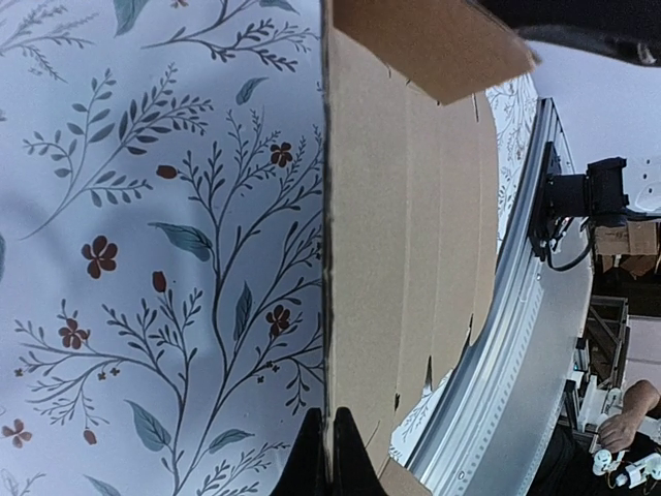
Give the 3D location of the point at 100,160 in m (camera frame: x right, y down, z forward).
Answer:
(-0.097, -0.035, 0.126)

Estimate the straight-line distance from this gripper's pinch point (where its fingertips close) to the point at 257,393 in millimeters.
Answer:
95

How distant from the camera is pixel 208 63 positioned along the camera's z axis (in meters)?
0.155

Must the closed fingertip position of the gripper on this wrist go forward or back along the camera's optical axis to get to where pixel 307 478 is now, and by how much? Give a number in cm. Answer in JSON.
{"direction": "back", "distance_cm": 3.3}

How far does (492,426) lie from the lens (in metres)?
0.361

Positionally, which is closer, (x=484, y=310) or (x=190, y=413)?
(x=190, y=413)

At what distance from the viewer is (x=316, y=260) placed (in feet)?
0.652

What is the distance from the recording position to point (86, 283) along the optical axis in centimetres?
12.3

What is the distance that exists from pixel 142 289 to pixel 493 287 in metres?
0.346

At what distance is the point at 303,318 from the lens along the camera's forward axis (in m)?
0.193

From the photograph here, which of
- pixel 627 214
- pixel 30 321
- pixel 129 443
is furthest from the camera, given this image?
pixel 627 214

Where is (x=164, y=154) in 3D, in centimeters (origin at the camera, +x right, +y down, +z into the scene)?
(-7.4, -4.0, 14.5)

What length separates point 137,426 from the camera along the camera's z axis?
13.4 cm

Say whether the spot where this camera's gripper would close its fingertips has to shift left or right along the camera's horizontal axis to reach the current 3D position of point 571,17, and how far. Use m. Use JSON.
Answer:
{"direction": "right", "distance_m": 0.042}

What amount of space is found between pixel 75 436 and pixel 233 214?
0.134 meters

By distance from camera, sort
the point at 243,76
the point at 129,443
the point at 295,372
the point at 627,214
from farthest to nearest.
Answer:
the point at 627,214 > the point at 295,372 > the point at 243,76 > the point at 129,443

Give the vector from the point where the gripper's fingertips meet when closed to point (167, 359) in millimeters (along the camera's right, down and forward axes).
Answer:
(-74, 2, 53)

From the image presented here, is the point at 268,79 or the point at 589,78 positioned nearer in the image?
the point at 268,79

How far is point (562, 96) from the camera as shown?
50.2 centimetres

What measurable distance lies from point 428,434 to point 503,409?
0.169 m

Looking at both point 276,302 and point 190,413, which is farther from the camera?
point 276,302

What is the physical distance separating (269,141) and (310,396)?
0.147 meters

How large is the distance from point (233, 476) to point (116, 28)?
241 millimetres

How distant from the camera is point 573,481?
0.652 m

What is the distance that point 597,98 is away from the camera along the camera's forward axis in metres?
0.461

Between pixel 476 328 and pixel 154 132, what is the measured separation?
1.099ft

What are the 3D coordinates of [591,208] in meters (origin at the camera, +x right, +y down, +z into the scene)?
(0.358, -0.046, 0.384)
